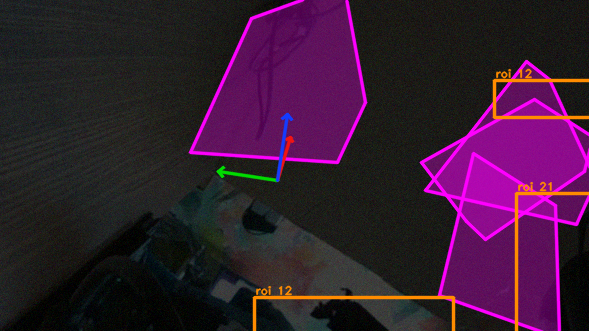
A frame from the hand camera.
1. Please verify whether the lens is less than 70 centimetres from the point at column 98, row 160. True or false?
true
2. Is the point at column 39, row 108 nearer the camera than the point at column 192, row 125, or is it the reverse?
the point at column 39, row 108
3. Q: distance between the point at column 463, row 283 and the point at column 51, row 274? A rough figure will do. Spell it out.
eighty-four centimetres
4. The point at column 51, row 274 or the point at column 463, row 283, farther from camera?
the point at column 463, row 283
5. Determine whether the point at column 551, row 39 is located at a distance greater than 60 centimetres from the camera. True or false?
true
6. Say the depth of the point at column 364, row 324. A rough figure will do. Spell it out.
eight centimetres
